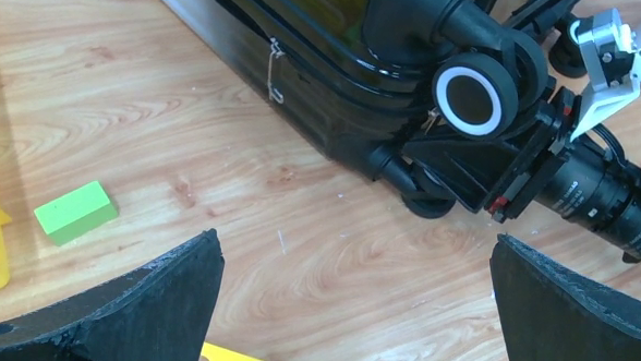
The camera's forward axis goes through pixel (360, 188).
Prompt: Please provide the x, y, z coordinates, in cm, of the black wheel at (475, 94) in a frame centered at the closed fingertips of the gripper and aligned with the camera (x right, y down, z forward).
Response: (6.8, -7.2, 12.2)

